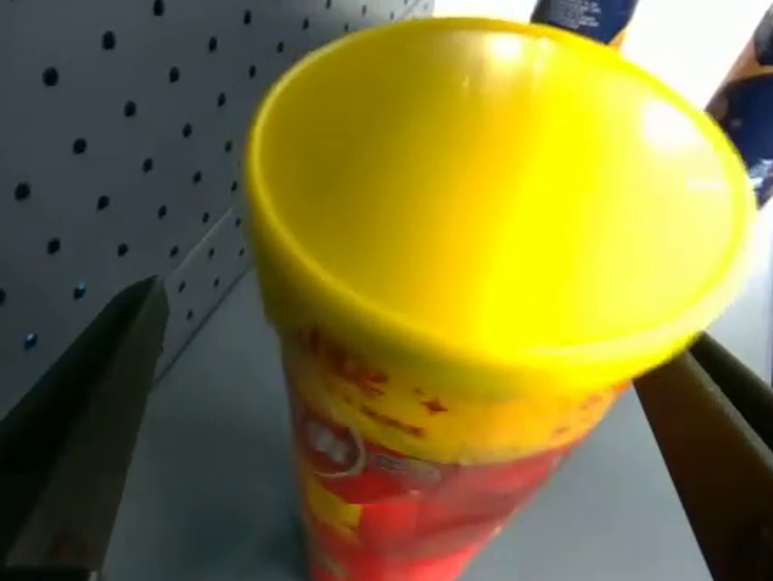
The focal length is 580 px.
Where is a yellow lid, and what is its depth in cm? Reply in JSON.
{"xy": [502, 200], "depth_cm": 7.3}
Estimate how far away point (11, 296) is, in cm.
19.6
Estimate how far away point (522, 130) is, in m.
0.080
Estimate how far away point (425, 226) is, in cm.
7.0
